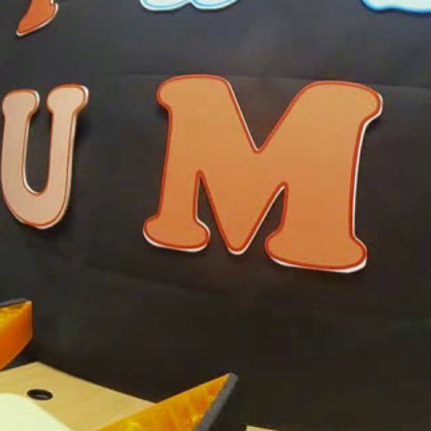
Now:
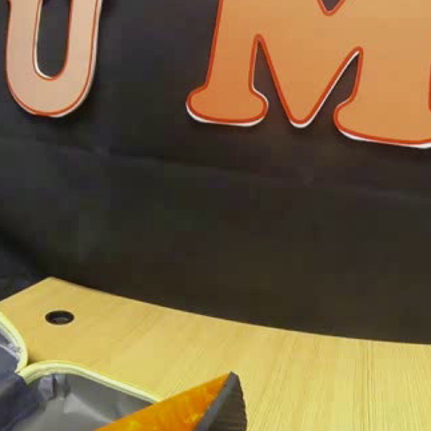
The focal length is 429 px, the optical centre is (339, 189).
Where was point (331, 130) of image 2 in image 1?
[264, 257]
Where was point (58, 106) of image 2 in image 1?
[42, 219]
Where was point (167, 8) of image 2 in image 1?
[128, 138]
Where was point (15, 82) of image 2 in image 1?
[8, 192]
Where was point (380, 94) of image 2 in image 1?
[305, 224]
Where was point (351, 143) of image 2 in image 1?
[282, 268]
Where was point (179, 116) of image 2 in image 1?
[138, 239]
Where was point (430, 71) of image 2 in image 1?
[349, 202]
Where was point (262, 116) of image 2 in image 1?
[205, 243]
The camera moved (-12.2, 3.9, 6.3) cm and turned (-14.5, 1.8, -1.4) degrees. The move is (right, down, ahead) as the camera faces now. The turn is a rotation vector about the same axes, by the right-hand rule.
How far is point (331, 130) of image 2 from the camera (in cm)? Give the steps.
Match in image 1: (264, 257)
Lens distortion: too large to triangulate
Estimated depth ≈ 57.0 cm
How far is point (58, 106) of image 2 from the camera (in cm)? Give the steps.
Match in image 1: (42, 219)
Lens distortion: too large to triangulate
Estimated depth ≈ 59.5 cm
